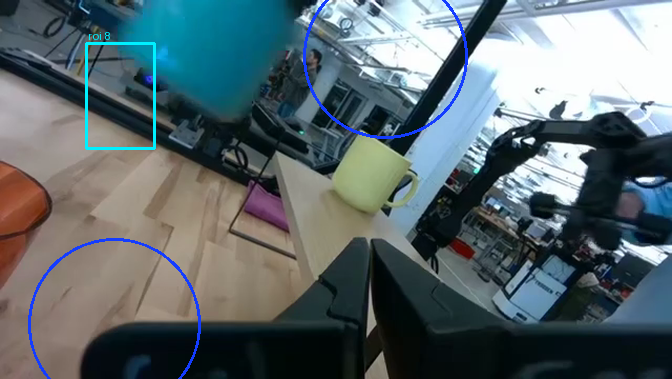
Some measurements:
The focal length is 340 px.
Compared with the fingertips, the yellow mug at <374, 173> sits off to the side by 1.4 in right.
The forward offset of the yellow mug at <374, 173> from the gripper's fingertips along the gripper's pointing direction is 12.9 in.
